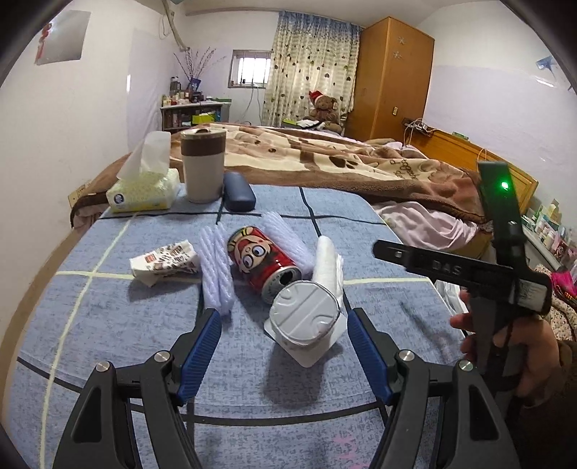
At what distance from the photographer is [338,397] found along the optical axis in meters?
0.158

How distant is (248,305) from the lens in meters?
0.226

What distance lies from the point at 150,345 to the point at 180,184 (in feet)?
1.253

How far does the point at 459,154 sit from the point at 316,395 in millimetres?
1847

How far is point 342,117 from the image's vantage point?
7.467 ft

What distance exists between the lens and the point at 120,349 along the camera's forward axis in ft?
0.505

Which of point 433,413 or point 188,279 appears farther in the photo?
point 188,279

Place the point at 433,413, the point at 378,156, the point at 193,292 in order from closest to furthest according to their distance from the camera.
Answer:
the point at 433,413 < the point at 193,292 < the point at 378,156

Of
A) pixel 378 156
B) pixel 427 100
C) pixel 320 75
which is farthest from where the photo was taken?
pixel 320 75

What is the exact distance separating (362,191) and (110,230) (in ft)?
2.065

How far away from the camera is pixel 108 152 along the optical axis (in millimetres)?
1118

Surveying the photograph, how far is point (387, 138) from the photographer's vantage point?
1732 millimetres

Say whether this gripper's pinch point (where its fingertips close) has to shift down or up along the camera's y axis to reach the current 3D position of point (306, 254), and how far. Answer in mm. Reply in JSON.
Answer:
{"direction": "up", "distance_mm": 33}

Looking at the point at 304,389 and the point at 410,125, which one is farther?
the point at 410,125

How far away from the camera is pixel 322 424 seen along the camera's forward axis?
0.449ft

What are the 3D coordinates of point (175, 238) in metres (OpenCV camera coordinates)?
(-0.163, -0.022, 0.297)

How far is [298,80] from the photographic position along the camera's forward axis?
6.594 ft

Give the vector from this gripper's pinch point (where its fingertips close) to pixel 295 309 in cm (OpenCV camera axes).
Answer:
(0.6, 0.4, 2.0)

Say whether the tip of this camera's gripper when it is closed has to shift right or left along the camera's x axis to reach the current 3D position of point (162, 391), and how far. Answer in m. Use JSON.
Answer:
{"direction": "left", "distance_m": 0.041}

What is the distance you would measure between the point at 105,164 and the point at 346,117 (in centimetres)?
256.6

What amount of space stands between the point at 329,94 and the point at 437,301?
2728 millimetres

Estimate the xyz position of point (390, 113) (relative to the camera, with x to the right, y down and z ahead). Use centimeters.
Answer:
(99.9, -133.4, 164.1)

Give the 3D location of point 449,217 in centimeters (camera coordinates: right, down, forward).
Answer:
(63.4, -13.8, 68.1)

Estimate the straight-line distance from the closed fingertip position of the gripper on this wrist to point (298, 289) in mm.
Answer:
31

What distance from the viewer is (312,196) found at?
0.462 metres

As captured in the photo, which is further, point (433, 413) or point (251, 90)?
point (251, 90)

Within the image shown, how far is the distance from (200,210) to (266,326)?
0.830ft
